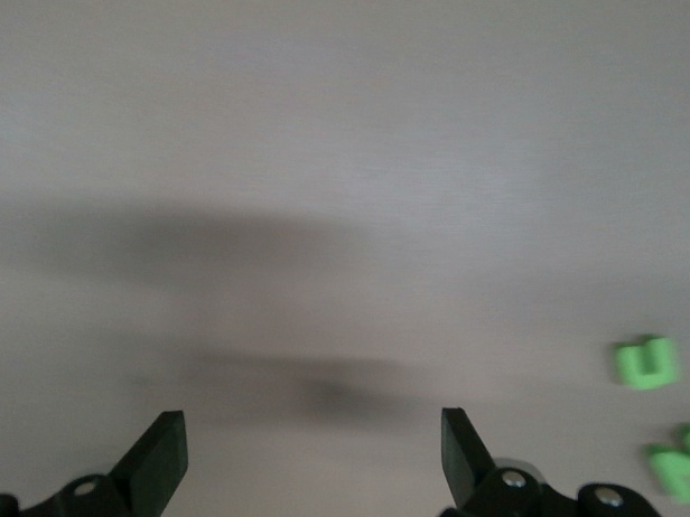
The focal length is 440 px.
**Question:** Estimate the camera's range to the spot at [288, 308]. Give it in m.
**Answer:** 0.205

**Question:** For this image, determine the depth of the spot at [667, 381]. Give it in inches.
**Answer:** 8.5

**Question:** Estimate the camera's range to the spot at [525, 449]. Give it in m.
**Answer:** 0.218

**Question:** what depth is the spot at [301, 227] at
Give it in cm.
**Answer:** 20.1

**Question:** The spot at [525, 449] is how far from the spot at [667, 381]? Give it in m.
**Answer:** 0.078

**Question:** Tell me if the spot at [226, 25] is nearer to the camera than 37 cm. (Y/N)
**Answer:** Y

